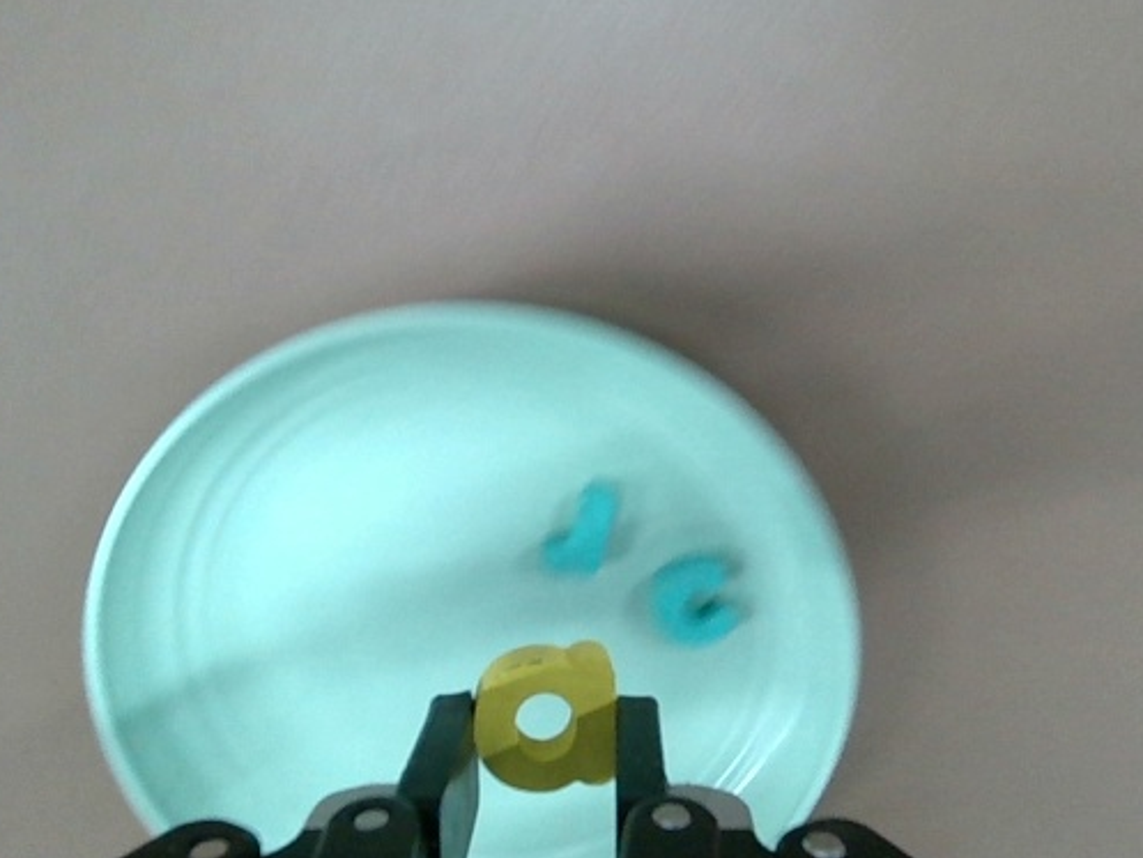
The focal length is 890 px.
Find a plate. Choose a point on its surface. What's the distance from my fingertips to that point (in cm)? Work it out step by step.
Where the fingertips would meet: at (542, 747), depth: about 16.4 cm
Plate: at (318, 560), depth: about 24.3 cm
Forward = object depth - fingertip depth = 24.3 - 16.4 = 7.9 cm
Right of the fingertips: about -6.6 cm
Down from the fingertips: about -2.1 cm
Distance = sqrt(forward^2 + right^2 + down^2) = sqrt(7.9^2 + (-6.6)^2 + (-2.1)^2) = 10.5 cm
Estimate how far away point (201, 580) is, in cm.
24.1
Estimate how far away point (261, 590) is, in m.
0.245
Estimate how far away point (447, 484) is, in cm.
23.7
